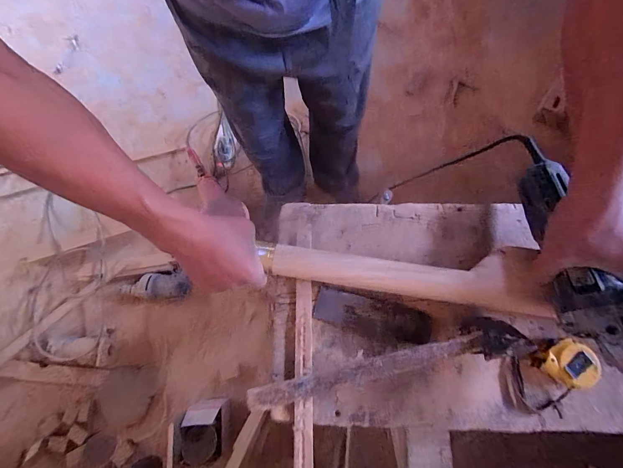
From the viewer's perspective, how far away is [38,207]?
1201 mm

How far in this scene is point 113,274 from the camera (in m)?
1.05

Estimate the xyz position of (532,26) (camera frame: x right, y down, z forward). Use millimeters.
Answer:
(1134, -1065, 1546)

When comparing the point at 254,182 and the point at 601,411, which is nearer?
the point at 601,411

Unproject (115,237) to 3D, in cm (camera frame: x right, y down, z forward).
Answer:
(-71.9, 1.2, 110.6)

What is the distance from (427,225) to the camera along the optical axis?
455 mm

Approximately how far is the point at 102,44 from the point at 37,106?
5.184 feet

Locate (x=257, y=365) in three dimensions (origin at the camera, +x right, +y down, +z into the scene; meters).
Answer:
(-0.180, 0.440, 1.008)

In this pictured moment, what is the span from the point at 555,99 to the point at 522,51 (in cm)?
35.0

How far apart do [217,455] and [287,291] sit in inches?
29.19

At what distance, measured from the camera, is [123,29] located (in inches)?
58.66

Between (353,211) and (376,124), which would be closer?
(353,211)

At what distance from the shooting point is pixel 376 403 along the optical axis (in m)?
0.39

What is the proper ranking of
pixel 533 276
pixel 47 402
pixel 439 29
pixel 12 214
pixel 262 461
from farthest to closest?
pixel 439 29 > pixel 12 214 > pixel 47 402 > pixel 262 461 > pixel 533 276

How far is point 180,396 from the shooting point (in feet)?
3.31

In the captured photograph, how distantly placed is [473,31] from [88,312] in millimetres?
2166

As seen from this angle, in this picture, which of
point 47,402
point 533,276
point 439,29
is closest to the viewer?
point 533,276

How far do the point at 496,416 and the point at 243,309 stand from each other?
848 mm

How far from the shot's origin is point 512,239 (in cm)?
44.4

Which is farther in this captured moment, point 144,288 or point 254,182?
point 254,182

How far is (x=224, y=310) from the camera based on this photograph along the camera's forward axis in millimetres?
1091

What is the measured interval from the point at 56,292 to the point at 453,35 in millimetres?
2126

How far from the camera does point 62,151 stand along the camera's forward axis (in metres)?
0.26
